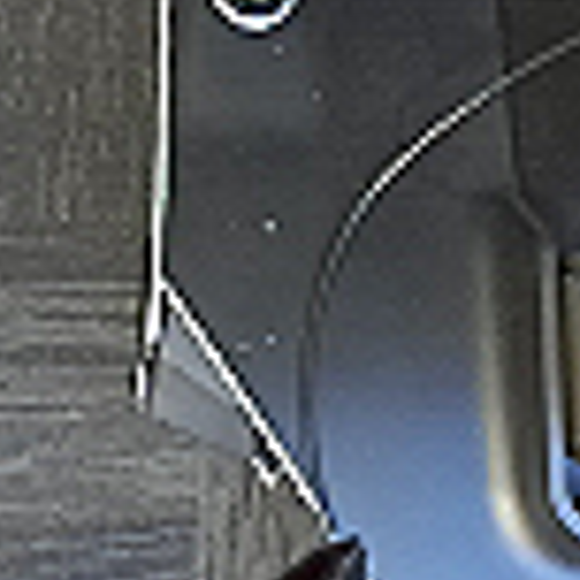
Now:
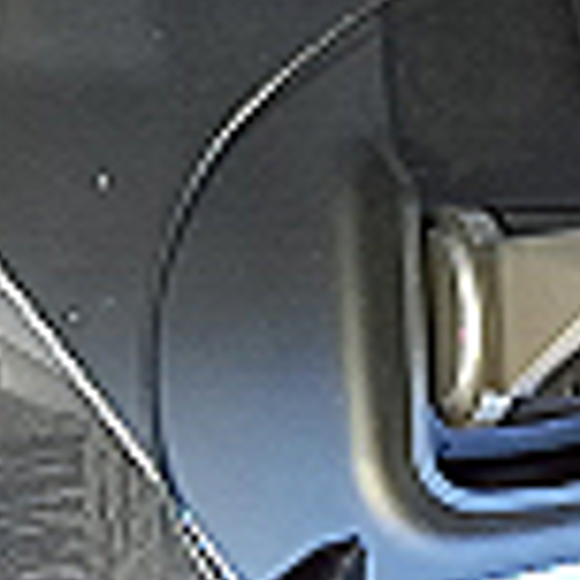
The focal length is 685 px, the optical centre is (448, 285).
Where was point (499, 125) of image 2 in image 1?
out of view
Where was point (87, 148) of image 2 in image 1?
[256, 197]
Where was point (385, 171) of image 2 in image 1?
[518, 220]
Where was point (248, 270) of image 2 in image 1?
[394, 311]
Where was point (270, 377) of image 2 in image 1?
[415, 411]
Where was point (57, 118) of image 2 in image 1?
[232, 170]
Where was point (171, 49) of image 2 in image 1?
[328, 109]
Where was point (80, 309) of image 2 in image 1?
[249, 340]
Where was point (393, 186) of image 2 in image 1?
[527, 234]
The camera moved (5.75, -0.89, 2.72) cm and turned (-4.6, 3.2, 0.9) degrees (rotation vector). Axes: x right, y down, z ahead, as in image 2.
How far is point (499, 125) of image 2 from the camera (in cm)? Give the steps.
Same point in image 1: out of view, so can't triangulate
Depth by eye ≈ 49.2 cm
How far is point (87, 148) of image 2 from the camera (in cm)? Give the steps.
Same point in image 1: (256, 197)
Lens distortion: small
Corrected for the turn = (256, 197) rotated by (4.6, -3.2, -0.9) degrees = (209, 142)
Parallax in x = 209 - 87 = 122 px
Pixels from centre = 209 - 448 = -239 px
Depth = (focal length · move right - pixels from centre · move ahead) / parallax = (685 · 5.75 - (-239) · 2.72) / 122 = (3938.75 - (-650.08)) / 122 = 4588.83 / 122 = 37.6 cm
